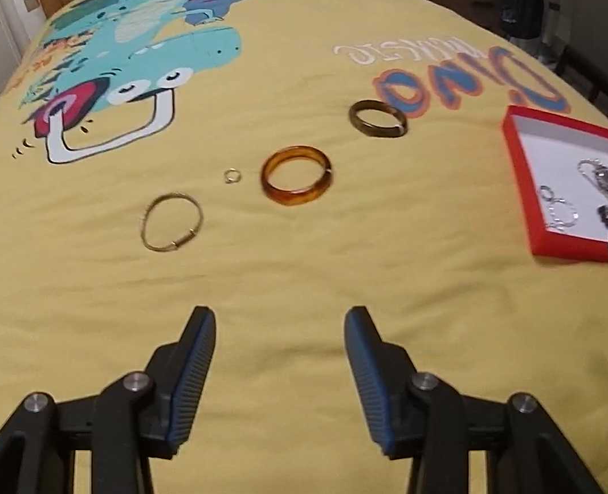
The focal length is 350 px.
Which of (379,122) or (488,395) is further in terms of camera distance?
(379,122)

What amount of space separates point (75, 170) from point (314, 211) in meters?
0.35

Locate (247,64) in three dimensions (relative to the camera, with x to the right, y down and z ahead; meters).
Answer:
(-0.093, -0.308, 0.529)

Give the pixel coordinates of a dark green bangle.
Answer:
(378, 119)

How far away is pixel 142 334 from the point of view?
27.9 centimetres

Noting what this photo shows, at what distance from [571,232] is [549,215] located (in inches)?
1.29

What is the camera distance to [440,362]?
0.24m

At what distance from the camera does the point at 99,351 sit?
0.882ft

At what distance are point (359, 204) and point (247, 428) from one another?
226mm

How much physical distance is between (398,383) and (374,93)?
0.45m

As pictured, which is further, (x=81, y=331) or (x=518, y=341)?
(x=81, y=331)

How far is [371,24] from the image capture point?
634 millimetres

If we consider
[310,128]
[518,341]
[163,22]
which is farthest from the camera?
[163,22]

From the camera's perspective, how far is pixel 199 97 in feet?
1.55

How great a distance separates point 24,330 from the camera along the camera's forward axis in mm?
278

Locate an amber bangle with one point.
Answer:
[297,176]

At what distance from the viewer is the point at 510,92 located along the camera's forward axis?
1.423ft

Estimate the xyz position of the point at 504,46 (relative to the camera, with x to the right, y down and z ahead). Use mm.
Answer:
(442, -418, 572)

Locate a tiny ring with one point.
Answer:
(232,176)

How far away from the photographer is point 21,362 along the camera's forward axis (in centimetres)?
25.8

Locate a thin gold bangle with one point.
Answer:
(172, 221)
